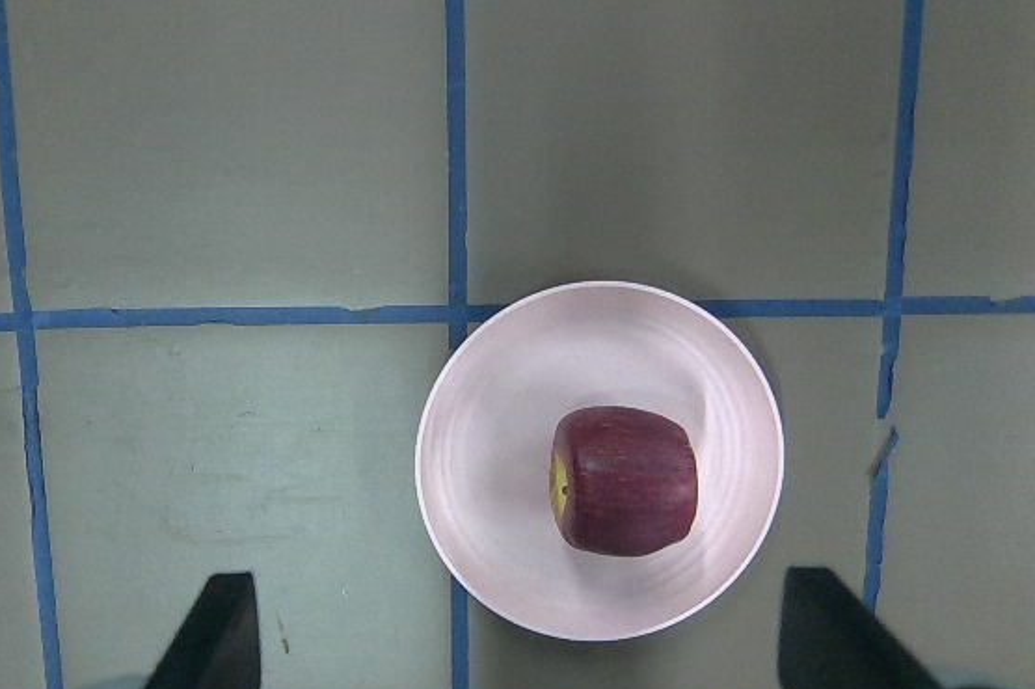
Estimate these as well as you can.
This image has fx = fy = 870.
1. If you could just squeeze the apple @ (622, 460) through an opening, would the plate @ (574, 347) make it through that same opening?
no
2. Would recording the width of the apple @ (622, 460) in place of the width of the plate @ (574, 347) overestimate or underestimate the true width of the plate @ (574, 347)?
underestimate
